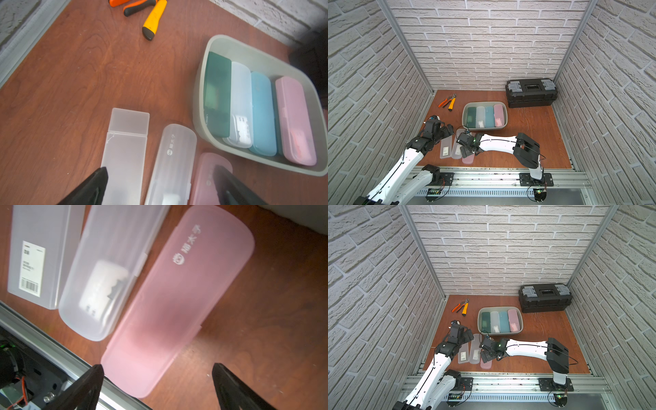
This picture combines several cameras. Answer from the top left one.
the storage box at pixel 199,92 side relative to gripper (left/right) = right
the frosted case at pixel 174,155 separation from fingertips (centimetres) = 14
